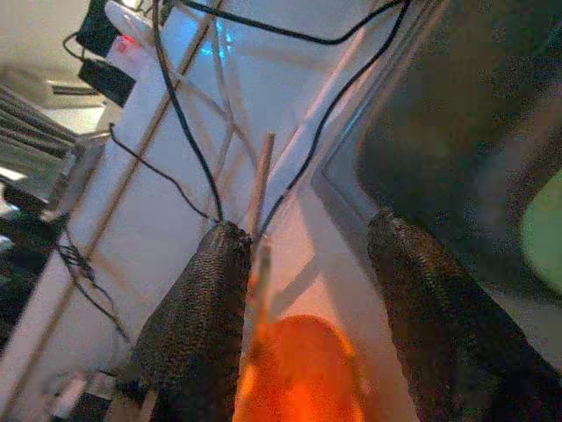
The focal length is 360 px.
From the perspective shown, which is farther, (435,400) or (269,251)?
(269,251)

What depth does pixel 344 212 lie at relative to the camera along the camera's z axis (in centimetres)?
30.0

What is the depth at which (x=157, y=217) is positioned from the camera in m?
0.484

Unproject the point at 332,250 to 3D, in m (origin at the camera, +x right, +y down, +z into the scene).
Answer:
(0.039, 0.030, 0.284)

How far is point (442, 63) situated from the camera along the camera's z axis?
0.372 metres

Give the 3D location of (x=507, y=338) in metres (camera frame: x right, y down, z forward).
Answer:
(0.039, 0.022, 0.061)

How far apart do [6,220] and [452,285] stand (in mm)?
640

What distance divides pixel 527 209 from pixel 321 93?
26.6 cm

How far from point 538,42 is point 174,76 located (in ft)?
1.298

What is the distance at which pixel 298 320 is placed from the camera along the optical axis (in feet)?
0.760

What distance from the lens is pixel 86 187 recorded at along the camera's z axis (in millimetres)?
453

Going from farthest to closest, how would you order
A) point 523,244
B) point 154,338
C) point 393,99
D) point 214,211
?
point 214,211
point 393,99
point 523,244
point 154,338

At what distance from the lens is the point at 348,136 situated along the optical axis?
39.5 cm

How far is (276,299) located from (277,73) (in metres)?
0.276

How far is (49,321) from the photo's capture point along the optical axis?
520mm

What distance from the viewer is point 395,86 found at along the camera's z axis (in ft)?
1.226

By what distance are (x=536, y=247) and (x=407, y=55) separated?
0.225 meters

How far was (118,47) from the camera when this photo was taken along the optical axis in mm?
463

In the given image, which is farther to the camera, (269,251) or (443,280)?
(269,251)

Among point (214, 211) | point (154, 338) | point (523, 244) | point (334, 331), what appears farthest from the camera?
point (214, 211)

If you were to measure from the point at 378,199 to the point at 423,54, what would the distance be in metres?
0.186

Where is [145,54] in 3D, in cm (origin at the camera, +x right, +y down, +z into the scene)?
(-18.0, -20.6, 46.1)

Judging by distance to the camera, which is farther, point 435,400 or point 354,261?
point 354,261
